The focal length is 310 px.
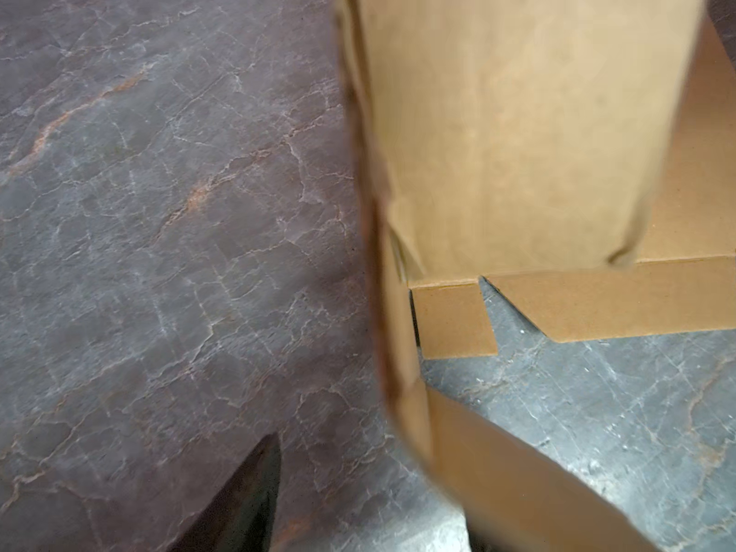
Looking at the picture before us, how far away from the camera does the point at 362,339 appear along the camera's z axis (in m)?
0.160

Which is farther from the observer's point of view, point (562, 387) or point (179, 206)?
point (179, 206)

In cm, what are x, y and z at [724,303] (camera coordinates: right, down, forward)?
(18.4, 1.3, 16.0)

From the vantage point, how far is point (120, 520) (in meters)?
0.142

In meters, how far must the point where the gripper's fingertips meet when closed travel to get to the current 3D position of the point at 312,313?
0.082

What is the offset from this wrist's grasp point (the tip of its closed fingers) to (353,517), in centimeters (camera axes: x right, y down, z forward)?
(-0.6, 5.1, 4.5)

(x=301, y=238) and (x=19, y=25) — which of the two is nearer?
(x=301, y=238)

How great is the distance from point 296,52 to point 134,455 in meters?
0.240

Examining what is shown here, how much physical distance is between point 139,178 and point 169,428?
137 millimetres

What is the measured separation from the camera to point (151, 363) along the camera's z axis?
0.525 ft

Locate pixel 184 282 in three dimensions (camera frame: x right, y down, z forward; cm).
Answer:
(-10.1, 0.3, 17.1)

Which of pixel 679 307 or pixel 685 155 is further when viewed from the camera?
pixel 685 155

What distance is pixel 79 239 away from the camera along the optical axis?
17.9 cm

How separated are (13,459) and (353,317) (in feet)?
0.574

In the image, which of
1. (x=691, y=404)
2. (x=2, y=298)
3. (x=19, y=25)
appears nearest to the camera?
(x=691, y=404)

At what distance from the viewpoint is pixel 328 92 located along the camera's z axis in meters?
0.202

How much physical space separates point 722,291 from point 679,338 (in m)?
0.035

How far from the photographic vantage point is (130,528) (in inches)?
5.56

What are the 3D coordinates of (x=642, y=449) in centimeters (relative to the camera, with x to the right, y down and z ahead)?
(12.8, 7.6, 14.5)

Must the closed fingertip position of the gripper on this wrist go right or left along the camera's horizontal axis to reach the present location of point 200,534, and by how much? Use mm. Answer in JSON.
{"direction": "left", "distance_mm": 32}

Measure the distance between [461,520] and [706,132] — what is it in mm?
247

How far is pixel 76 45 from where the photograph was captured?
0.218m

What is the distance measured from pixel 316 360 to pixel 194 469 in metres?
0.072

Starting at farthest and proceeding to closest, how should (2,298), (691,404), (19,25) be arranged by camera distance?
(19,25), (2,298), (691,404)

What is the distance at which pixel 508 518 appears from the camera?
64 mm

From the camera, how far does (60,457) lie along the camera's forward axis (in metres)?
0.150

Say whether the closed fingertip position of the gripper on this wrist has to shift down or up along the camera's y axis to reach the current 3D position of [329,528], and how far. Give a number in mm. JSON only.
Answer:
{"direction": "down", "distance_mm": 55}
